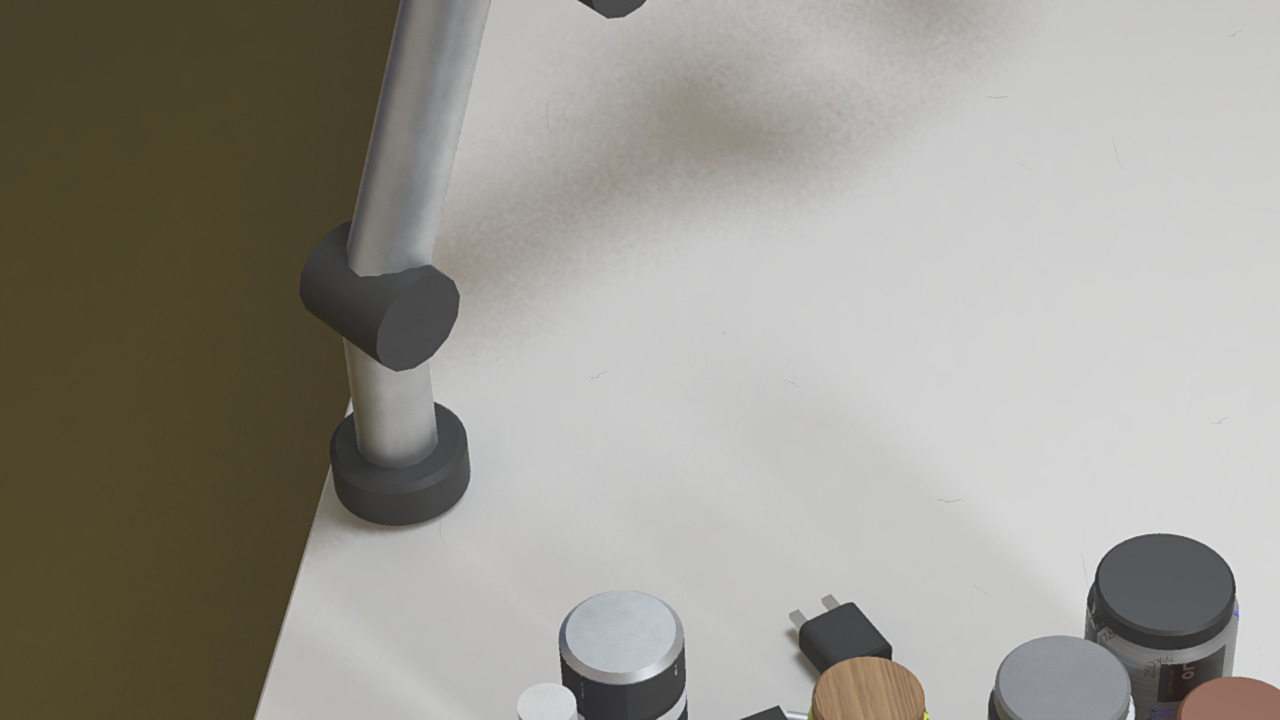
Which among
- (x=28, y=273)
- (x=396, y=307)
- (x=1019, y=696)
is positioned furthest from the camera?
(x=28, y=273)

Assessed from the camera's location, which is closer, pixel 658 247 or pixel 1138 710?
pixel 1138 710

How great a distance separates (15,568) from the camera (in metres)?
3.064

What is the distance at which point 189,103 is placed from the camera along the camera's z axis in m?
3.541

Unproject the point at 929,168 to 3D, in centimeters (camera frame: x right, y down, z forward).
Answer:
(19.0, -12.6, 223.3)

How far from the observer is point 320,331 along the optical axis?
10.751ft

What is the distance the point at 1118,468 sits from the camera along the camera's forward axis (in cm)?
202.6

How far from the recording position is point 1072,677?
1720 millimetres

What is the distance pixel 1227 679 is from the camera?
5.636ft

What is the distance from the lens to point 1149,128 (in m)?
2.254

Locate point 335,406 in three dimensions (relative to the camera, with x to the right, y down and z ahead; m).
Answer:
(-0.287, 0.044, 3.200)

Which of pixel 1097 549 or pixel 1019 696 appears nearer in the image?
pixel 1019 696

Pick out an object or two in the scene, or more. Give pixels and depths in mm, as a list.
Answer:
- charger [838,635]: 1906 mm

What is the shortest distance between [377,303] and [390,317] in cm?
1.1

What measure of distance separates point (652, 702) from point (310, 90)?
1863 mm

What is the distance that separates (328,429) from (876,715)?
150.8cm

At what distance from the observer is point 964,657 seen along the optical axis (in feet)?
6.306

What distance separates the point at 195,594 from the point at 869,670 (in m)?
1.378
